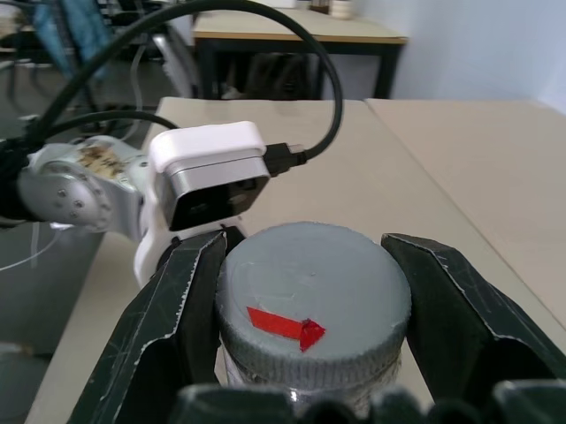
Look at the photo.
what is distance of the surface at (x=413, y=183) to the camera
Around 17.0 inches.
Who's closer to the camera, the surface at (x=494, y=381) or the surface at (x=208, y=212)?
Pretty sure it's the surface at (x=494, y=381).
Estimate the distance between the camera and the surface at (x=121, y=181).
I'd estimate 8.5 inches.
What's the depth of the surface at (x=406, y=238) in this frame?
It's roughly 3.6 inches from the lens.
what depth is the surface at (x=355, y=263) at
Its depth is about 3.4 inches.
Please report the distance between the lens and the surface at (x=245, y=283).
Close to 3.1 inches.
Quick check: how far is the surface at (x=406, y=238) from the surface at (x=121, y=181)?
Just about 7.2 inches.
